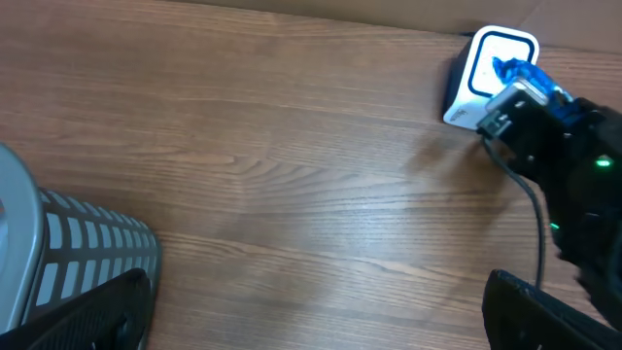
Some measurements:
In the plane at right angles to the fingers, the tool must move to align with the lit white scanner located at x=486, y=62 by 0.233 m right and 0.024 m up.
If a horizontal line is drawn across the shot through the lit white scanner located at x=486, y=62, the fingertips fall below it.
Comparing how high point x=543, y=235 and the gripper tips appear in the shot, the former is higher.
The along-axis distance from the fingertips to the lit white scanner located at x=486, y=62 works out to 0.376 m.
